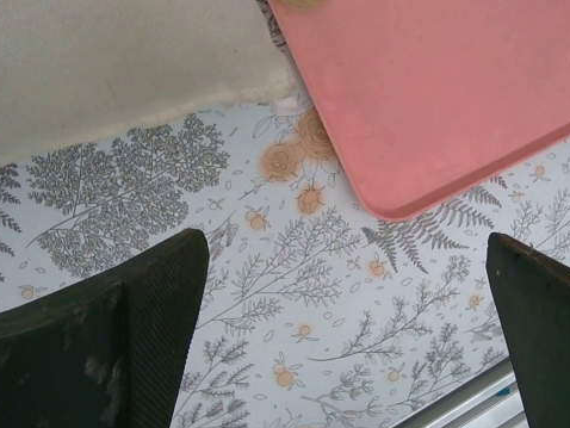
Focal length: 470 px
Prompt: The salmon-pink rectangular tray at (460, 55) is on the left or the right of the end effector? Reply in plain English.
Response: Looks like right.

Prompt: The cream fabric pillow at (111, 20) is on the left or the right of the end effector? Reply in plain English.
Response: Looks like left.

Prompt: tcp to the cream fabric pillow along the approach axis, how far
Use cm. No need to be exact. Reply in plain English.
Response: About 13 cm along the axis.

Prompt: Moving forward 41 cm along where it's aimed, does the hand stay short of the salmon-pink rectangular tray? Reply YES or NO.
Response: NO

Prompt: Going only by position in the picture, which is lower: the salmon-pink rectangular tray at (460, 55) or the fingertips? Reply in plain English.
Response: The fingertips are lower in the picture.

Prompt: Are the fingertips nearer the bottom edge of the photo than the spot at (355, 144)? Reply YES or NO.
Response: YES.

